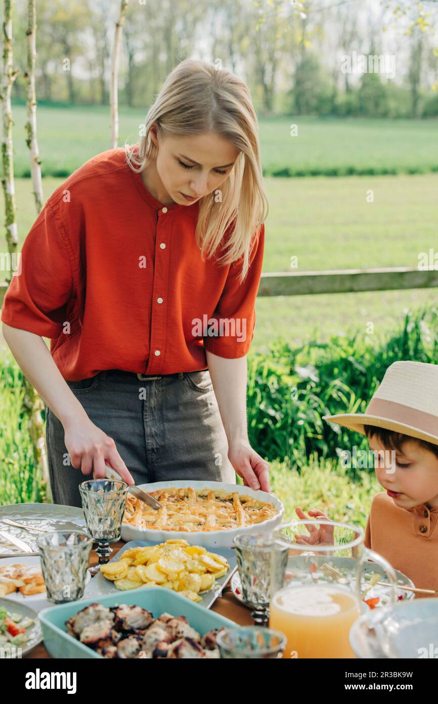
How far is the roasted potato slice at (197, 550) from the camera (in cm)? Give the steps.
Edge pixels: (186, 550), (206, 551)
Physical span ~ 4.2 cm
Span in pixels = sqrt((206 - 186)**2 + (551 - 550)**2) = 20 px
Focal length ~ 740 px
Distance from the camera = focal length * physical span / span in pixels = 740 * 4.2 / 20 = 155.4 cm
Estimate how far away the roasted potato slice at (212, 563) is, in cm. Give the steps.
Edge pixels: (198, 559), (226, 568)
Physical span ~ 5.9 cm
Span in pixels = sqrt((226 - 198)**2 + (568 - 559)**2) = 29 px
Distance from the camera = focal length * physical span / span in pixels = 740 * 5.9 / 29 = 150.6 cm
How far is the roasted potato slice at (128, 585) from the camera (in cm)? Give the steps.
Edge pixels: (113, 584), (142, 585)
Physical span ~ 5.3 cm
Span in pixels = sqrt((142 - 113)**2 + (585 - 584)**2) = 29 px
Distance from the camera = focal length * physical span / span in pixels = 740 * 5.3 / 29 = 135.2 cm
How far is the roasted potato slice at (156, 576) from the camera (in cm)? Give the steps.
Edge pixels: (142, 575), (165, 575)
Physical span ~ 4.4 cm
Span in pixels = 165 - 142 = 23 px
Distance from the camera = focal length * physical span / span in pixels = 740 * 4.4 / 23 = 141.6 cm
